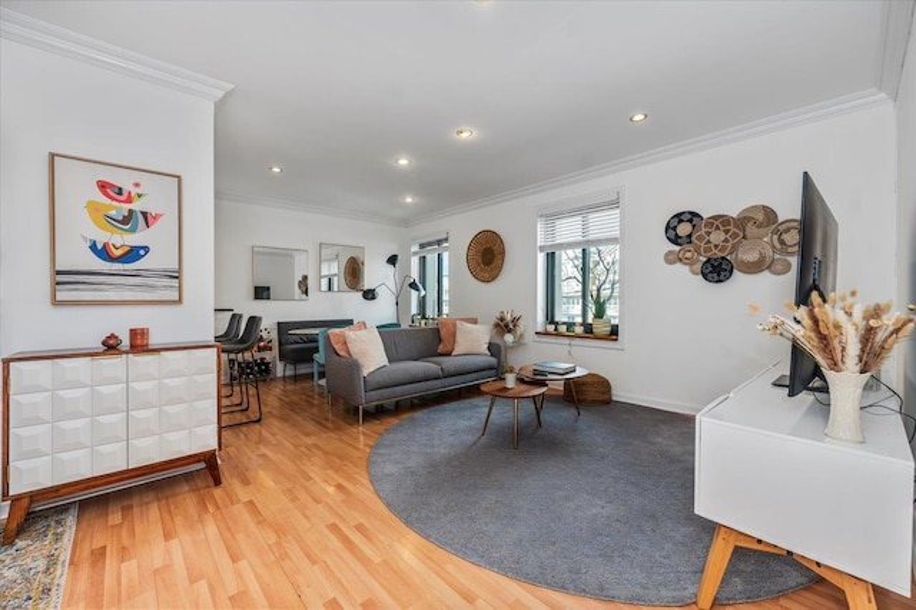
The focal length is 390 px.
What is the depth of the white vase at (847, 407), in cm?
114.9
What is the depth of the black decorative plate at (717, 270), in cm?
352.7
